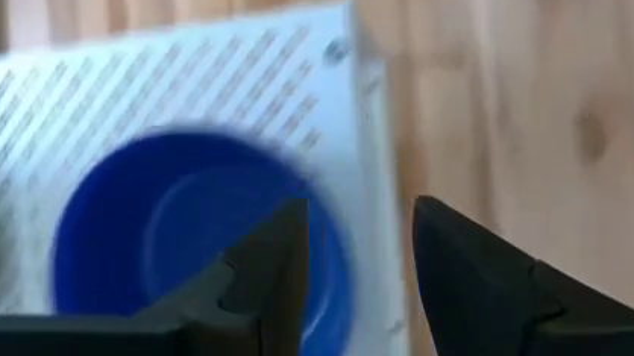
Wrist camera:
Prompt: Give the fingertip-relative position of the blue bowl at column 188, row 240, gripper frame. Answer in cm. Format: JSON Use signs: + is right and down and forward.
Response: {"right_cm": -7.2, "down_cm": 6.3, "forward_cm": 9.4}

